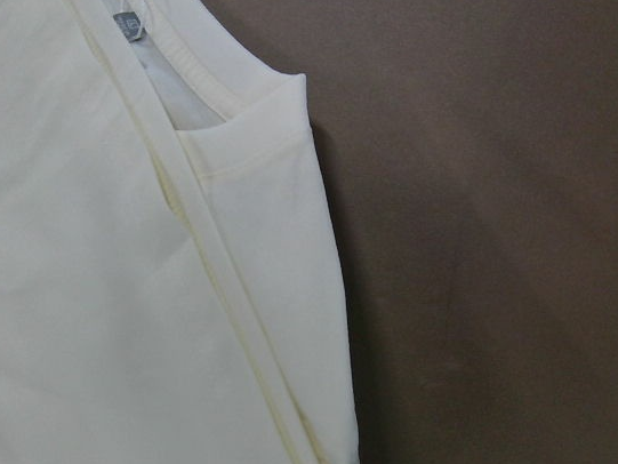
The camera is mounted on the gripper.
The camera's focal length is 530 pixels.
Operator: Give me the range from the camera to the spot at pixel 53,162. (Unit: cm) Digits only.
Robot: 25.2
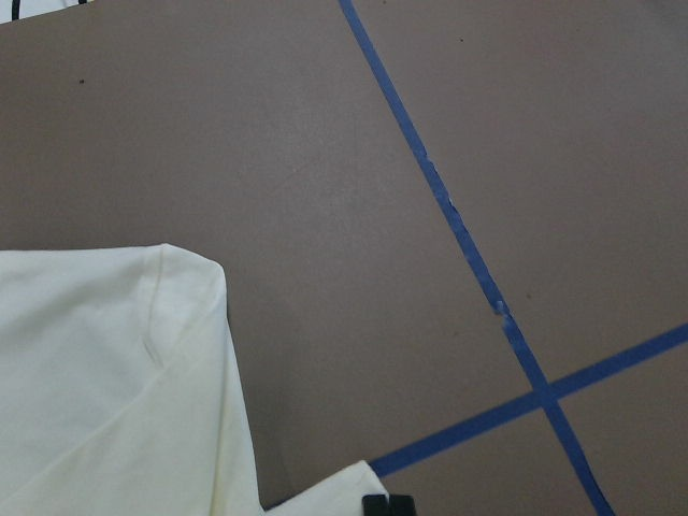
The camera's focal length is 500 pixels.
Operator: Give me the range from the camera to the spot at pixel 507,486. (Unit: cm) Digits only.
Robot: 27.5
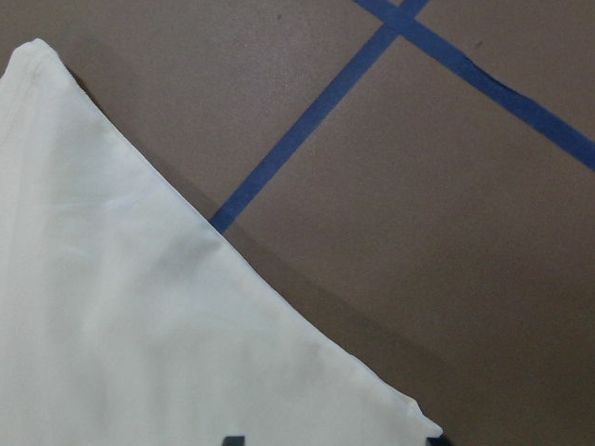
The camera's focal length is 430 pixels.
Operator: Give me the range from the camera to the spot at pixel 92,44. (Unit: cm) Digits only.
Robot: 25.6
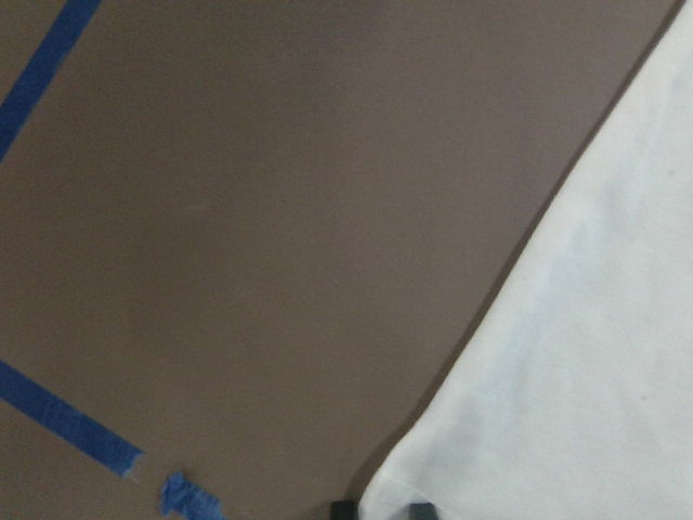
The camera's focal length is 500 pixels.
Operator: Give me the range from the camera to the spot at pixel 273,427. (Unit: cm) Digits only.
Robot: 15.7
